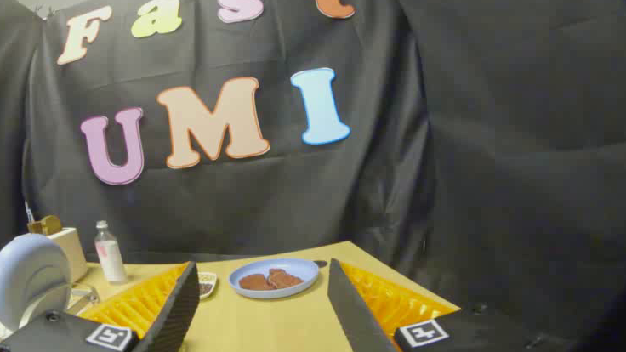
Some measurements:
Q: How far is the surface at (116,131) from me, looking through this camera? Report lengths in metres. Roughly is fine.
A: 0.85 m
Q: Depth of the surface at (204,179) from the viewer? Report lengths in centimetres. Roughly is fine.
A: 92 cm
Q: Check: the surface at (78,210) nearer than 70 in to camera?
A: yep
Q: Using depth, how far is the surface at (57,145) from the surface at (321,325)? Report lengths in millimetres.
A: 1191 mm
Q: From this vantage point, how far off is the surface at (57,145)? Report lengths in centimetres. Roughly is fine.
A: 77 cm
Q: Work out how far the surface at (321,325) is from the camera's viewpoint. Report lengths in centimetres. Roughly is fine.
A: 40 cm
